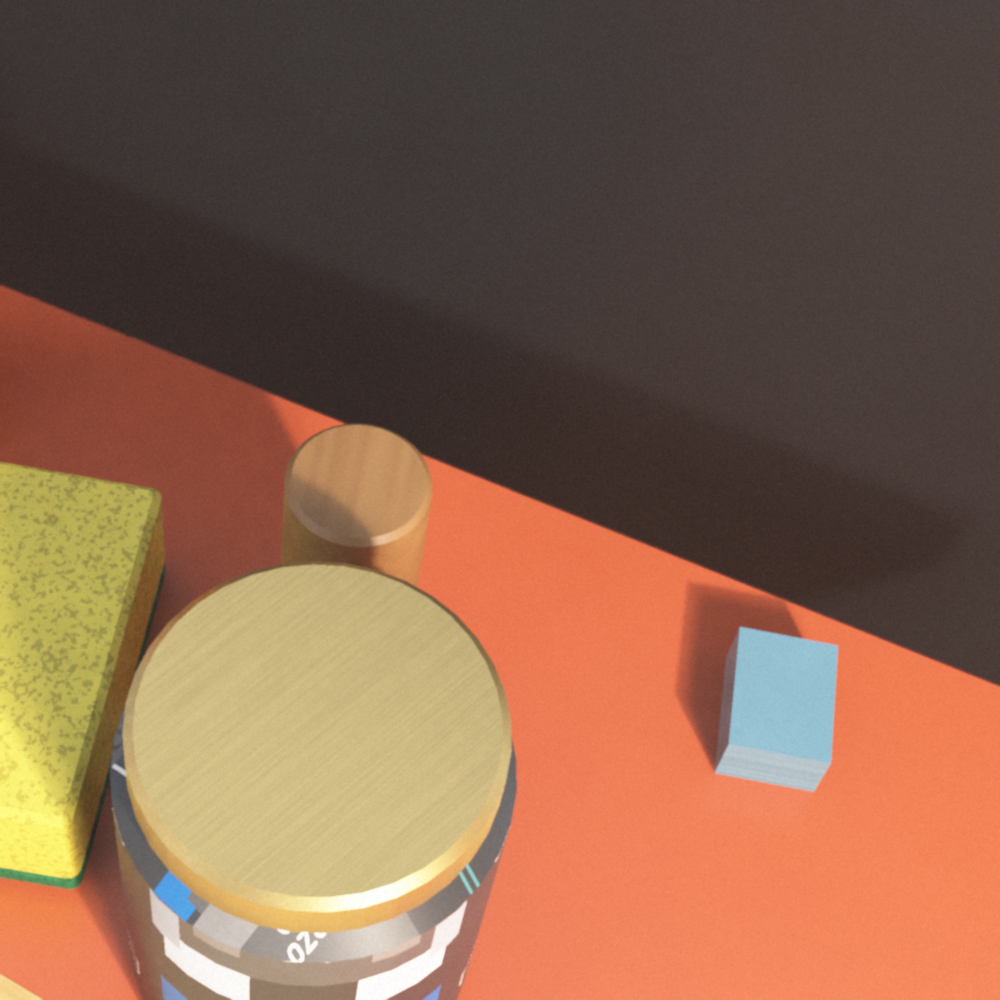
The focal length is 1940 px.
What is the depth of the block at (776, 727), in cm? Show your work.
True size ≈ 3.9 cm
Edge pixels: (771, 783), (785, 635)
Size in the image = √((785 - 771)² + (783 - 635)²) = 149 px
Distance from the camera = focal length × true size / size in the image = 1940 × 3.9 / 149 = 50.8 cm
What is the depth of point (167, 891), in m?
0.375
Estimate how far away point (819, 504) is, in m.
0.805
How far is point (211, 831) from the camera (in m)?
0.364
